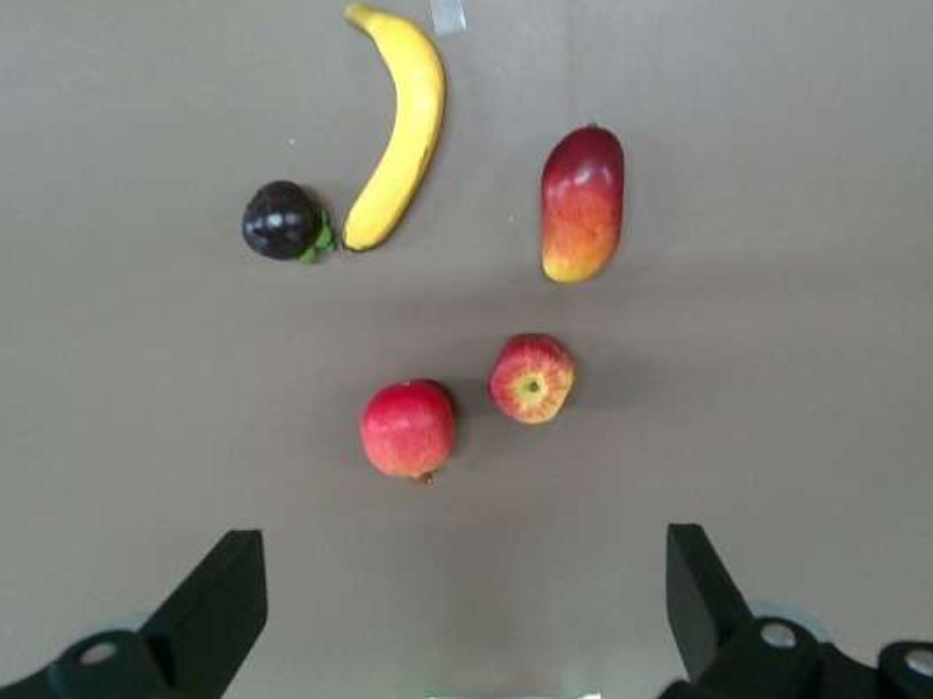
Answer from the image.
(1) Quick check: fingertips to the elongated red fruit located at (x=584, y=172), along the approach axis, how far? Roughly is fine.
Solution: 14 inches
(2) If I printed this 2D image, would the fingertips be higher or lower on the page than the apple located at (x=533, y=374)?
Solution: Lower
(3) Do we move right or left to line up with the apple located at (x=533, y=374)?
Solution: Right
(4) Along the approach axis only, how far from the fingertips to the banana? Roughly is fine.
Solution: 14 inches
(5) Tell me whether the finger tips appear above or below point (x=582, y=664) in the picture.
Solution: Above
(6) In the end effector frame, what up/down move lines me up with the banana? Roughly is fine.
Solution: 8 inches up
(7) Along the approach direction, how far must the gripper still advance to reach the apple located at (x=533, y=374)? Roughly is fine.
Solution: 14 inches
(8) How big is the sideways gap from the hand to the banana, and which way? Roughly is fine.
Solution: 3 inches to the left
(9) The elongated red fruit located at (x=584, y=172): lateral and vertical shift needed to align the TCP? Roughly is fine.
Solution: 2 inches to the right, 5 inches up
